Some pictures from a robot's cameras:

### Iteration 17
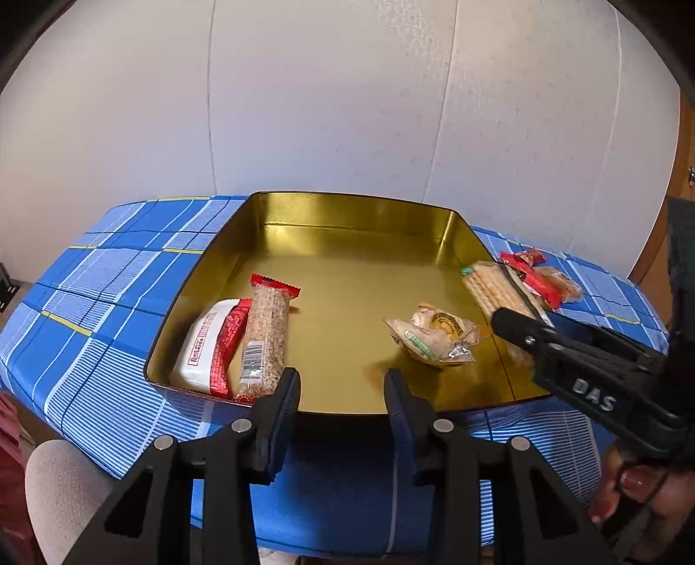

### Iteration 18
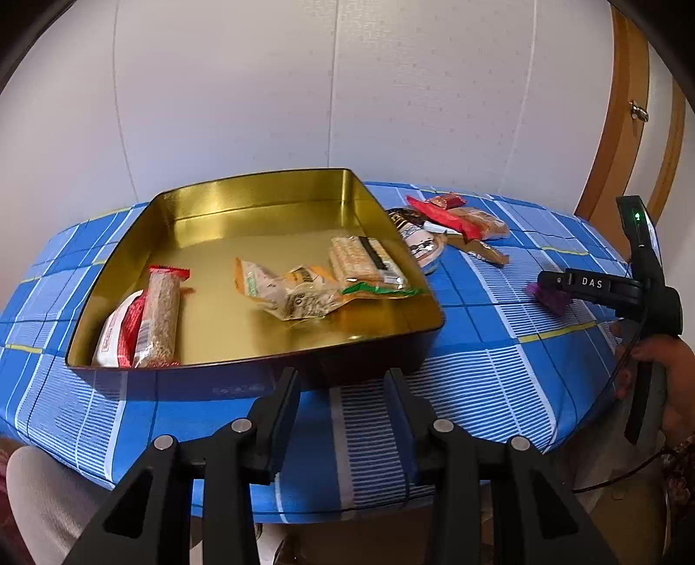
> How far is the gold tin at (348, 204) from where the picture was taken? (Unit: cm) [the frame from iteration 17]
33.1 centimeters
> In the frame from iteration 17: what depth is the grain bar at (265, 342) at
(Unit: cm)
17.5 centimeters
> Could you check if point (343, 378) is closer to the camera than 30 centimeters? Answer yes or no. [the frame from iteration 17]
Yes
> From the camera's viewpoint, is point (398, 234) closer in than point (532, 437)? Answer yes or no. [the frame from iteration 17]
No
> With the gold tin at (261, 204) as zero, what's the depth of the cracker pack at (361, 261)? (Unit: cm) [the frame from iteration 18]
-12.8 centimeters
